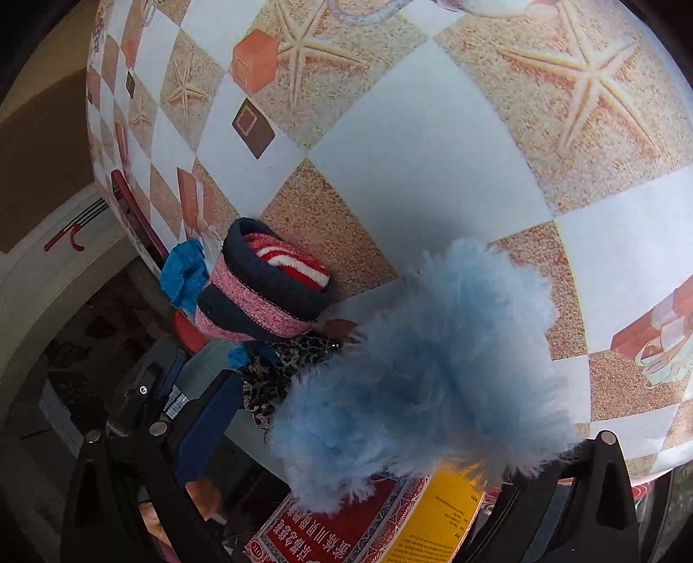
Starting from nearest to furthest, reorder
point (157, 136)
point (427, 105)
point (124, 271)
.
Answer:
point (427, 105)
point (157, 136)
point (124, 271)

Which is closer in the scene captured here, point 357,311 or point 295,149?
point 295,149

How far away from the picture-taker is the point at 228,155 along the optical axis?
0.384 feet

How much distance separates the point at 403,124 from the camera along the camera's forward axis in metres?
0.070

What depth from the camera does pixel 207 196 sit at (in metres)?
0.153

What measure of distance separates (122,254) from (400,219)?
1.281 metres

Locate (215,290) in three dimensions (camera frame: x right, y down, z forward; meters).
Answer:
(-0.062, -0.003, 0.113)

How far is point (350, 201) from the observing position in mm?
100

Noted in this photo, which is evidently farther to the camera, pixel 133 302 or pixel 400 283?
pixel 133 302

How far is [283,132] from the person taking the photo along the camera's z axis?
9.3cm

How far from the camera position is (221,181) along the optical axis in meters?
0.134

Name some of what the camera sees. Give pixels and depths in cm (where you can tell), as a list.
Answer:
- sock roll [269,285]: 10.8 cm
- red-and-yellow packet [376,528]

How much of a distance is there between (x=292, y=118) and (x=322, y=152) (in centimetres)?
2.0

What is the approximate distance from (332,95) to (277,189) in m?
0.055

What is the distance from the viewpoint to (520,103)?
0.152ft

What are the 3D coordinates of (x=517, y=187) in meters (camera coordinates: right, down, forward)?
(0.050, -0.032, 0.063)

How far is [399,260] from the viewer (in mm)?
106

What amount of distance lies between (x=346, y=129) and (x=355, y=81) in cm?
1.8
